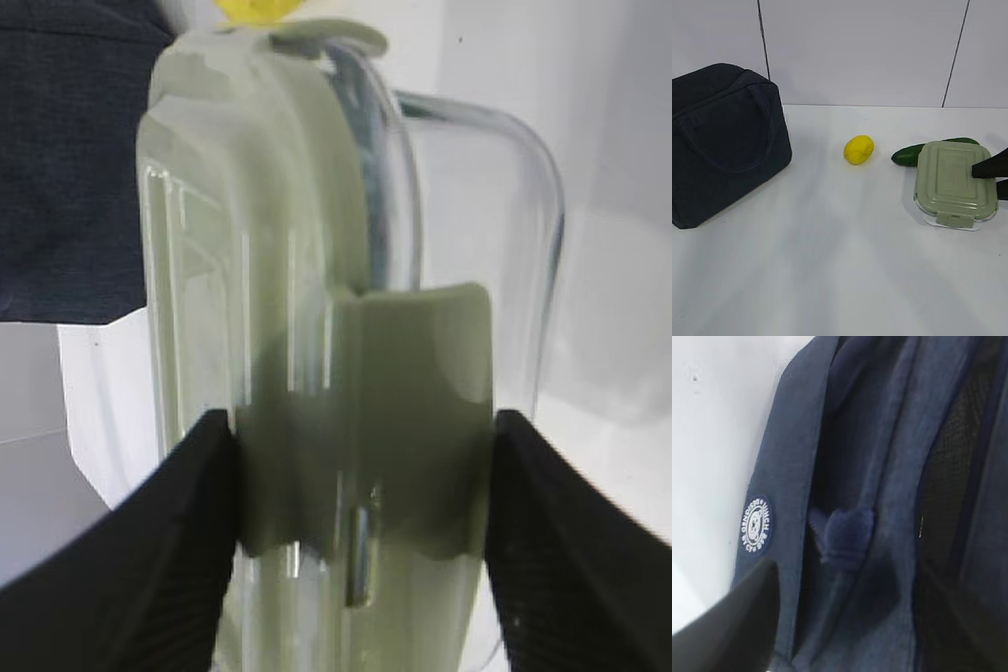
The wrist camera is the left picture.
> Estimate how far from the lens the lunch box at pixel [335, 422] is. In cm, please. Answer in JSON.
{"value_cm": 9.6}
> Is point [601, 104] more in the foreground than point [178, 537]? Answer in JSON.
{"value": false}
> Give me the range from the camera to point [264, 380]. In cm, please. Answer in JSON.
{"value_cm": 10.6}
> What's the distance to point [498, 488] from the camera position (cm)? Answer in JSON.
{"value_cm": 10.4}
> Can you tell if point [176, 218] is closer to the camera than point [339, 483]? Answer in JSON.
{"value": false}
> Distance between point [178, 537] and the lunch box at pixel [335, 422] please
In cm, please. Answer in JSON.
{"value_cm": 2.6}
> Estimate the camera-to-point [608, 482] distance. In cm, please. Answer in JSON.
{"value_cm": 19.9}
